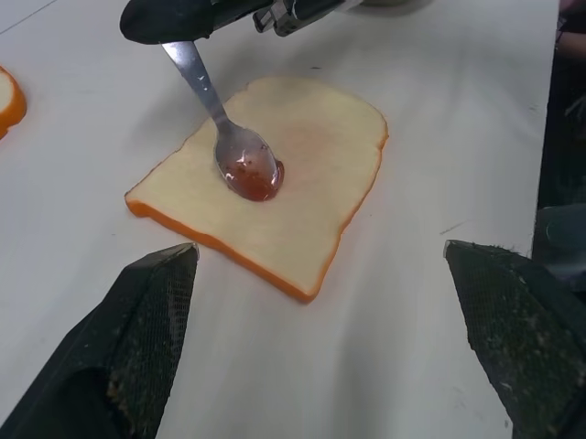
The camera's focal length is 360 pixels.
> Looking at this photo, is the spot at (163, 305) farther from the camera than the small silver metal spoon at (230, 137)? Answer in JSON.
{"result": false}
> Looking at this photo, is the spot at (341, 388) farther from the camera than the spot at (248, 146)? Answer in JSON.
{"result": false}
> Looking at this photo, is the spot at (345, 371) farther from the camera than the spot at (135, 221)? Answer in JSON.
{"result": false}
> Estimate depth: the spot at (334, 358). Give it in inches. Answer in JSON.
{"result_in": 6}
